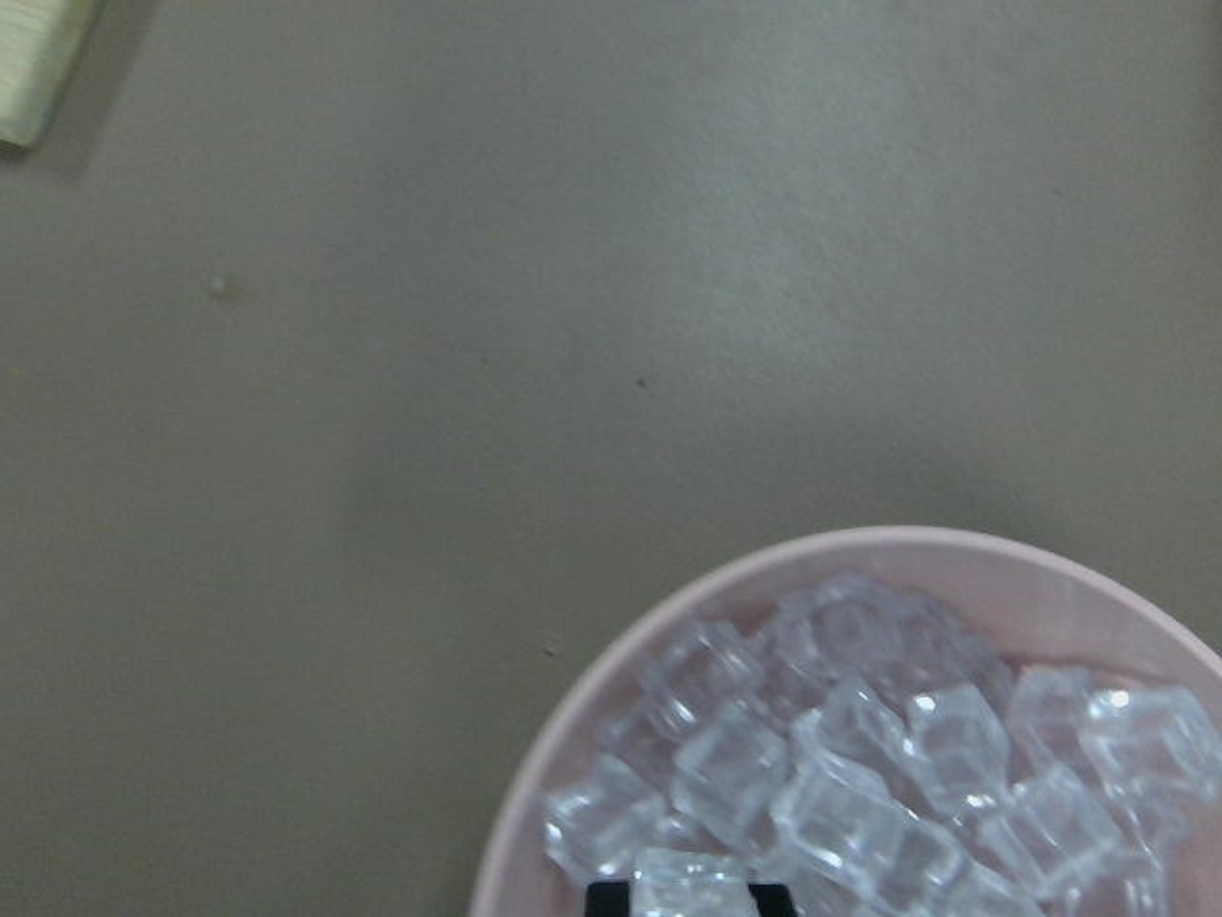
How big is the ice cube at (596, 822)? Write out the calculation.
Actual size ≈ 2.8 cm
Edges: (561, 864), (637, 776)
Size in the image = sqrt((637 - 561)^2 + (864 - 776)^2) = 116 px
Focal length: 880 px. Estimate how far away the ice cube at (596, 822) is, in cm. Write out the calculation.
Distance = focal length * actual size / size in the image = 880 * 2.8 / 116 = 21.2 cm
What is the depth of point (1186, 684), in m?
0.210
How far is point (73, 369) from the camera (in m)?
0.304
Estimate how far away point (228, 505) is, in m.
0.298
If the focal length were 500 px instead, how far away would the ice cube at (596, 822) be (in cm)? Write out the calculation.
Distance = focal length * actual size / size in the image = 500 * 2.8 / 116 = 12.1 cm
